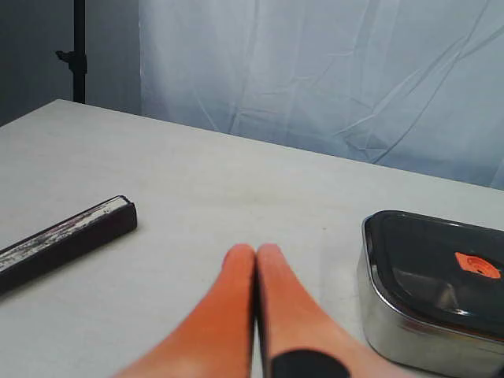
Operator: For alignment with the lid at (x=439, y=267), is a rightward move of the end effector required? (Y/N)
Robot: Y
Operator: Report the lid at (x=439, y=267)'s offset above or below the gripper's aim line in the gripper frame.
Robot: It's 12.9 cm down.
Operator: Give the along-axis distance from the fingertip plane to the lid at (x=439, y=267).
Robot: Looks like 19.4 cm.
